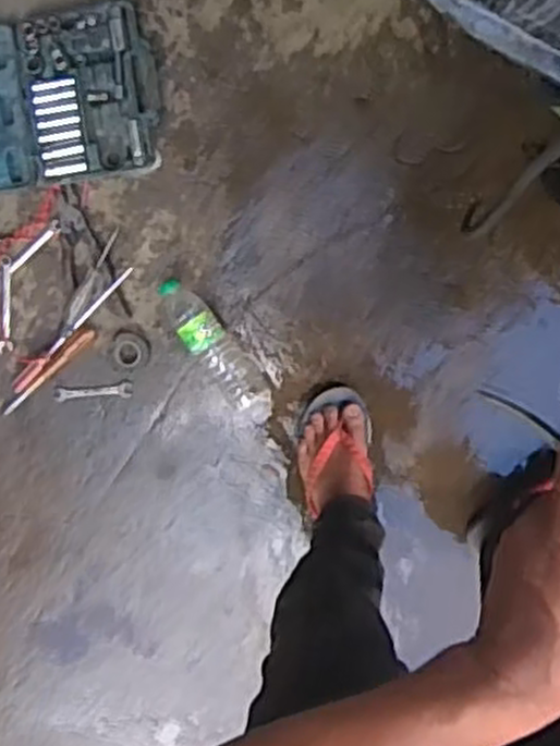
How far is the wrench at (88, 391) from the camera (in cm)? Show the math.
Opposite edges: (54, 395), (133, 388)
Actual size parallel to the image plane ~ 12.5 cm
Size in the image = sqrt((133 - 54)**2 + (395 - 388)**2) = 79 px
Focal length ~ 870 px
Depth = focal length * actual size / size in the image = 870 * 12.5 / 79 = 137.7 cm
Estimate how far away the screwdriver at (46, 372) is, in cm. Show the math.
Opposite edges: (1, 410), (95, 329)
Actual size parallel to the image plane ~ 19.3 cm
Size in the image = sqrt((95 - 1)**2 + (410 - 329)**2) = 124 px
Depth = focal length * actual size / size in the image = 870 * 19.3 / 124 = 135.4 cm
